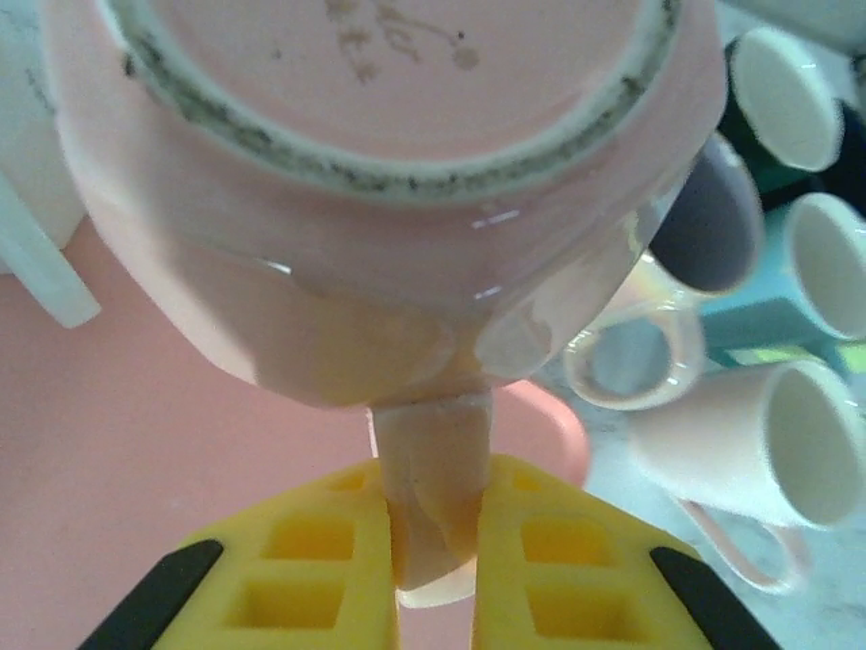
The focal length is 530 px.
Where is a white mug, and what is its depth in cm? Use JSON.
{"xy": [762, 446], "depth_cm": 24.0}
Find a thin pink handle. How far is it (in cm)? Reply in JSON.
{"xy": [799, 562], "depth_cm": 25.4}
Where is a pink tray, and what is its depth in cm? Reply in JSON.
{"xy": [133, 446], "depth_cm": 22.8}
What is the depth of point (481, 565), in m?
0.062
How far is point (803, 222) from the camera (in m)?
0.297
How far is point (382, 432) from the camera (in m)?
0.073
